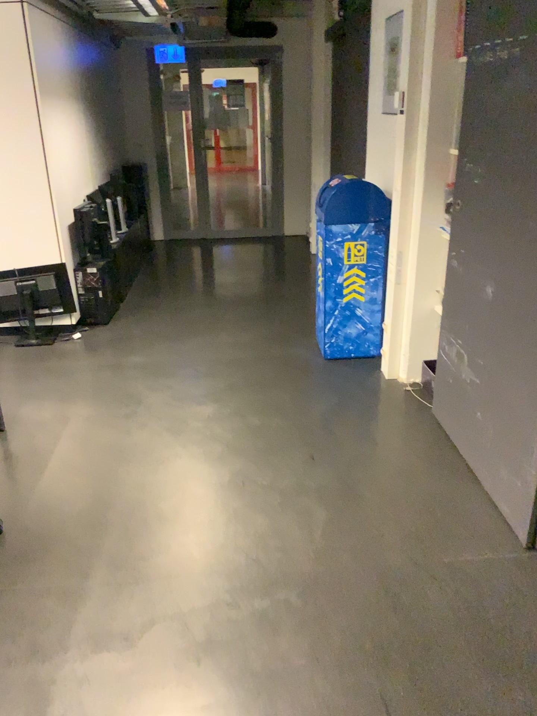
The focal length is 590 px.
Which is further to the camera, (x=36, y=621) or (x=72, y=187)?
(x=72, y=187)

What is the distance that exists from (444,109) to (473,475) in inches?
63.2

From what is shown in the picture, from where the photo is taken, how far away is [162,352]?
3.91m

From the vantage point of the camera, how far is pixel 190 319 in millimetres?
4512

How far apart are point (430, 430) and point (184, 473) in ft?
3.96

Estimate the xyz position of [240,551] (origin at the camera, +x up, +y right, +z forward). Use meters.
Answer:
(-0.72, -0.10, 2.14)

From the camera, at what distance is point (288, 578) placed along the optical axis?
2.01m

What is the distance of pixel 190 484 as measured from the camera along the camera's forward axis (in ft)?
8.30

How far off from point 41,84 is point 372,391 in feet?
9.47

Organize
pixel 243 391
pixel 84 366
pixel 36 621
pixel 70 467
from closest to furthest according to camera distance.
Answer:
pixel 36 621 → pixel 70 467 → pixel 243 391 → pixel 84 366

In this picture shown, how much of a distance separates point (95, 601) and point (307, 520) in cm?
82

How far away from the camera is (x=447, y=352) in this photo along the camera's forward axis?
278cm

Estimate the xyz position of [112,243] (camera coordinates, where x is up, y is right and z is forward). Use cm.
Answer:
(86, -126, 481)

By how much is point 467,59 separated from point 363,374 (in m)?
1.77

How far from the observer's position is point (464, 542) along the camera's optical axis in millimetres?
2148

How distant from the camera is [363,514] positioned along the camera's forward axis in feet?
7.59

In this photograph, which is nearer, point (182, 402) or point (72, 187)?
point (182, 402)

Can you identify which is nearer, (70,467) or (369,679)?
(369,679)

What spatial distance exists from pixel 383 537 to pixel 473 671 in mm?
587

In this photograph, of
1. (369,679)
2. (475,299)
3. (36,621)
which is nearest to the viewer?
(369,679)

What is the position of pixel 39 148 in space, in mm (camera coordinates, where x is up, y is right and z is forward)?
(1318, -1489, 3881)

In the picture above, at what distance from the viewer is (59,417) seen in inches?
122

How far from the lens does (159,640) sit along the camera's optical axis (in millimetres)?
1784
